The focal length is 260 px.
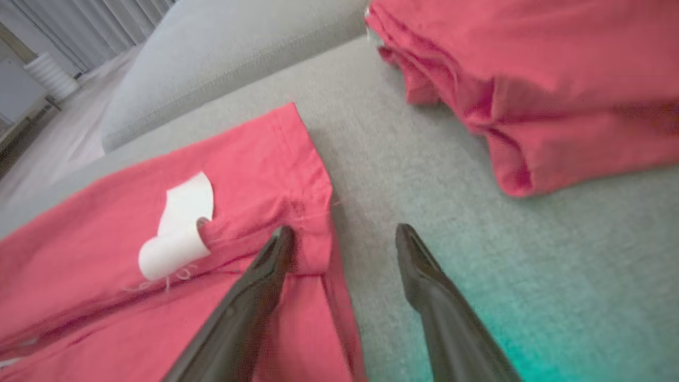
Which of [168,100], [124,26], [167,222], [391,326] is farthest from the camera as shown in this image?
[124,26]

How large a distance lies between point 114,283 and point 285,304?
0.257ft

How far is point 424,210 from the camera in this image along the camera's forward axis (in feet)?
0.347

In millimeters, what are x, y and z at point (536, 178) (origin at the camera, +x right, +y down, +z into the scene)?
(66, -11, 87)

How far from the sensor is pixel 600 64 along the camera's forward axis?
9.0cm

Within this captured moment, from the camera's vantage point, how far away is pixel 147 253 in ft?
0.333

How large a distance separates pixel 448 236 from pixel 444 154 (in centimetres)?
4.2

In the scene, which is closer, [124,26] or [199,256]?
[199,256]

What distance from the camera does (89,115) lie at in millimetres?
1695

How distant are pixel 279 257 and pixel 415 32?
0.377 feet

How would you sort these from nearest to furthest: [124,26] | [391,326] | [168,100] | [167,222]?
[391,326] < [167,222] < [168,100] < [124,26]

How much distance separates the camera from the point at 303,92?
0.196 metres

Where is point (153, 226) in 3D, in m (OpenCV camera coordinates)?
(-0.092, 0.007, 0.127)

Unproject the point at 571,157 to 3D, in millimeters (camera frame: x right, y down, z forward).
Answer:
(80, -19, 88)

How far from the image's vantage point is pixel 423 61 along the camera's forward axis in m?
0.114

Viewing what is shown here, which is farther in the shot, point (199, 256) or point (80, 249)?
point (80, 249)

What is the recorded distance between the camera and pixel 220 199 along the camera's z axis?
0.424ft

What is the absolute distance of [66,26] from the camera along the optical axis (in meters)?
2.435

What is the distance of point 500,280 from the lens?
84mm

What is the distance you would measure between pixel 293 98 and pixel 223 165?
0.276 feet

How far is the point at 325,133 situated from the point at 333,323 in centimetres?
10.6

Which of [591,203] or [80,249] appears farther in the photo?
[80,249]

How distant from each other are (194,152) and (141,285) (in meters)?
0.077
